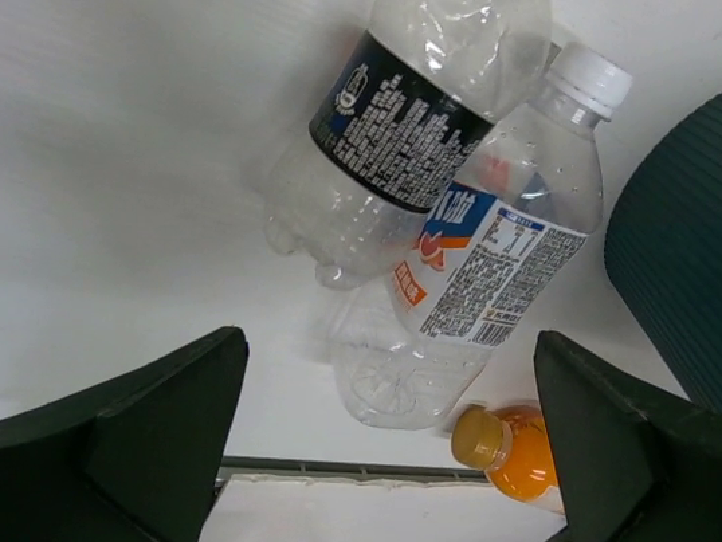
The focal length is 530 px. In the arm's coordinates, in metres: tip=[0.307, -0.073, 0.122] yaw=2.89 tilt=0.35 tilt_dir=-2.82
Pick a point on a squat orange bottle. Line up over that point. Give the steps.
Squat orange bottle: at (501, 443)
Going straight down, the gripper lands at: (347, 233)
Error right in the picture ≈ 0.100 m
Error up in the picture ≈ -0.217 m
Picture right, in the arm's axes = (cos(yaw), sin(yaw)) = (cos(2.89), sin(2.89)) = (-0.969, 0.249)
Picture up, in the arm's axes = (-sin(yaw), cos(yaw)) = (-0.249, -0.969)
Move = error right · picture right + error up · picture up = 0.100 · (-0.969, 0.249) + (-0.217) · (-0.249, -0.969) = (-0.043, 0.235) m
Goal = tip + move = (0.307, -0.073) + (-0.043, 0.235) = (0.264, 0.162) m
Length of the move = √((-0.043)² + 0.235²) = 0.239 m
Lined up before moving (within 0.02 m)? 0.239 ≥ 0.02, so no
